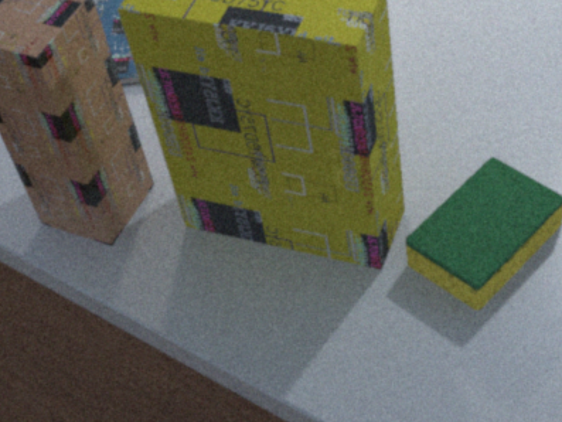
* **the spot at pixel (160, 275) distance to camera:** 34.3 in
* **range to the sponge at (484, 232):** 32.0 in
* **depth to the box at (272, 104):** 29.2 in
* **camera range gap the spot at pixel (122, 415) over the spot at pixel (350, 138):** 31.5 in
